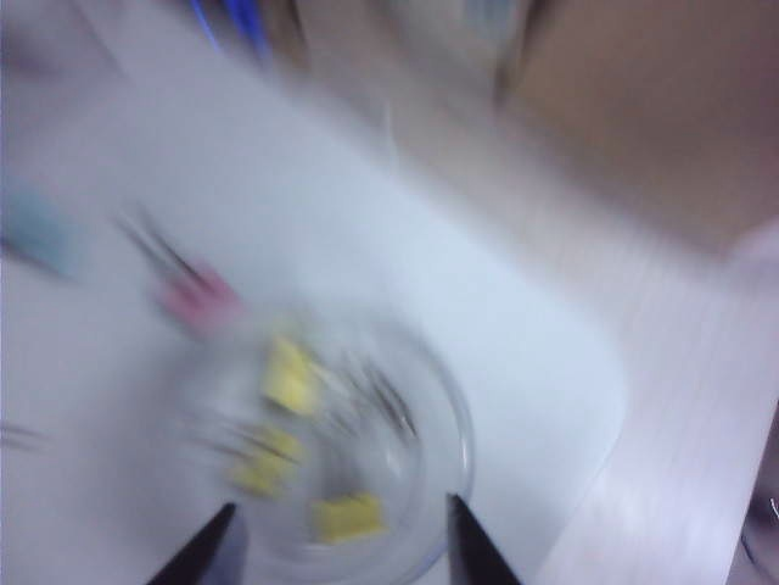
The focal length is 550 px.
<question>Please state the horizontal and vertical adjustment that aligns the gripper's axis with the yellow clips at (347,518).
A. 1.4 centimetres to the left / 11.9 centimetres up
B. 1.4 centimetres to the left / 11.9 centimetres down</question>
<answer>B.</answer>
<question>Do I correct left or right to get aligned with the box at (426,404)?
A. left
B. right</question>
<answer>B.</answer>
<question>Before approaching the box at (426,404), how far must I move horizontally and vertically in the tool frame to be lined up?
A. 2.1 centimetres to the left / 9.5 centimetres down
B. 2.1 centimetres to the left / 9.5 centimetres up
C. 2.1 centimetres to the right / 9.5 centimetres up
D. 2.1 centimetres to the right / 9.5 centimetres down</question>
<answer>D.</answer>
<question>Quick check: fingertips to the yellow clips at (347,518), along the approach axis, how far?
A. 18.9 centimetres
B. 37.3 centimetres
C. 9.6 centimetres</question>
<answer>C.</answer>
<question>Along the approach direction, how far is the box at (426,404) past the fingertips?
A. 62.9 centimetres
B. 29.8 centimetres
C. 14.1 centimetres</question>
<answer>C.</answer>
